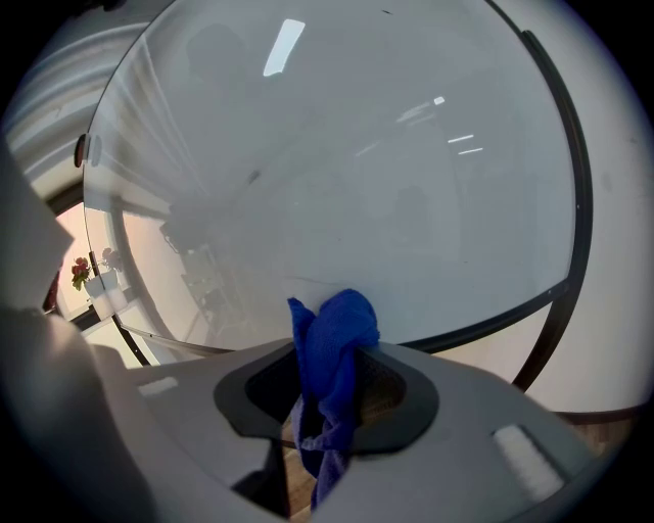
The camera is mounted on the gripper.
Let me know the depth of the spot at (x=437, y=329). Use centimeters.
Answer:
~9.9 centimeters
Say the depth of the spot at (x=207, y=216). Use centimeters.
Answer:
~9.2 centimeters
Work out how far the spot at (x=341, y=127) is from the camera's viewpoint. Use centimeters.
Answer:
~6.8 centimeters
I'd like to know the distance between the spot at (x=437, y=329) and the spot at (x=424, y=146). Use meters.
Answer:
~0.126 meters
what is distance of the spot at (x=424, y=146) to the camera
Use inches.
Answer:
~2.6 inches
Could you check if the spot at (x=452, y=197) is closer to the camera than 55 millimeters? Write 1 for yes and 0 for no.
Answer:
0
